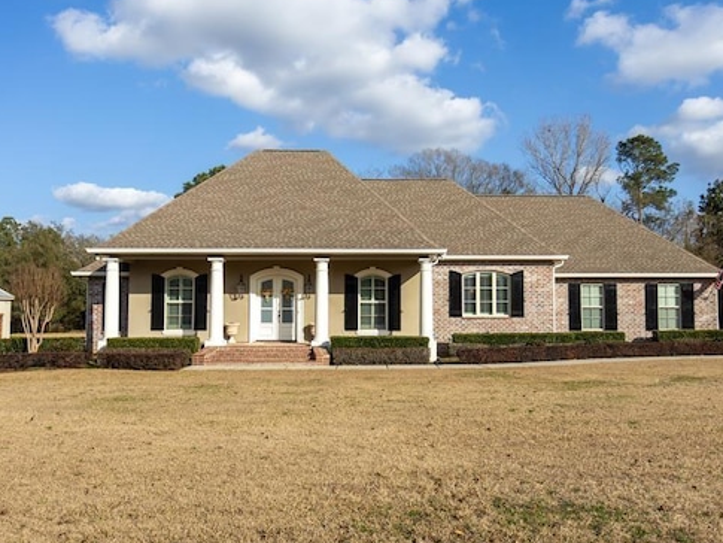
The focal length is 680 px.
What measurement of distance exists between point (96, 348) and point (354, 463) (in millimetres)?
16419

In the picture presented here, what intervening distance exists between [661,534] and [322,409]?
22.4ft

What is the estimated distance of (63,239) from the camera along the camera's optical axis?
2564 inches

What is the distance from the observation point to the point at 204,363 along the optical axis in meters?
19.7

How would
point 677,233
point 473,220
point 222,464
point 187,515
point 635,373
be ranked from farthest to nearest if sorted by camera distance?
point 677,233 > point 473,220 > point 635,373 > point 222,464 > point 187,515

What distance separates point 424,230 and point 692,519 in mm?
19975

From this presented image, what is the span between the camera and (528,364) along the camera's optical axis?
64.0ft

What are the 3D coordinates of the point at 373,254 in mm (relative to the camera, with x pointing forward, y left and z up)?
(20899, -366, 524)

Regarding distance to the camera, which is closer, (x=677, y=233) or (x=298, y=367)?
(x=298, y=367)

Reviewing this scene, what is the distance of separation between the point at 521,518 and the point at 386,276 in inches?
687

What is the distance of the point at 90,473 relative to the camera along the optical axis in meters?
7.00

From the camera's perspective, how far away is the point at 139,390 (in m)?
14.1

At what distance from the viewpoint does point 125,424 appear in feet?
32.5

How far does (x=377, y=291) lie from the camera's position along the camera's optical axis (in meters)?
22.9

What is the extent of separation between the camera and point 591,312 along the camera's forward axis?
81.6 feet

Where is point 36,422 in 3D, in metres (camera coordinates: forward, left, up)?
(10.06, 4.73, -2.20)

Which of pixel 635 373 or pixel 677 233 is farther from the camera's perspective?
pixel 677 233

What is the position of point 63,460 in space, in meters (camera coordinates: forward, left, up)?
(7.60, 3.28, -2.07)

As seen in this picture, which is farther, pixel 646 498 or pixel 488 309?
pixel 488 309

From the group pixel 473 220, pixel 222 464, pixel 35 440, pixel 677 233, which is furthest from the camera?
pixel 677 233

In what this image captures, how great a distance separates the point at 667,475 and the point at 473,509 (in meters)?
2.30

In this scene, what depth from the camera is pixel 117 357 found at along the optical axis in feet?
62.1

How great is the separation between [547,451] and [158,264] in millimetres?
17354
